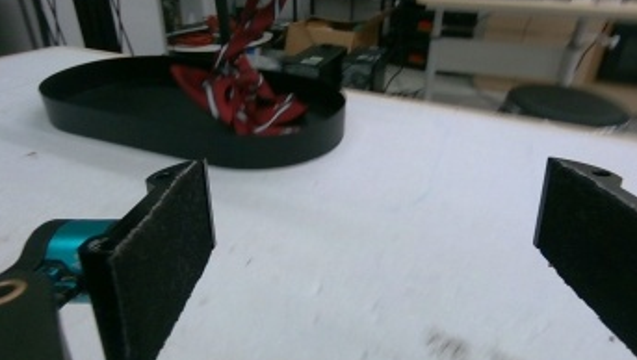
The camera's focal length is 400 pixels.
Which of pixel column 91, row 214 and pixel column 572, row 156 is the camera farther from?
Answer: pixel column 572, row 156
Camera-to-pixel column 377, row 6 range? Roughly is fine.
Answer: 300cm
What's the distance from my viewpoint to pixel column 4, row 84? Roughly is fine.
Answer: 47cm
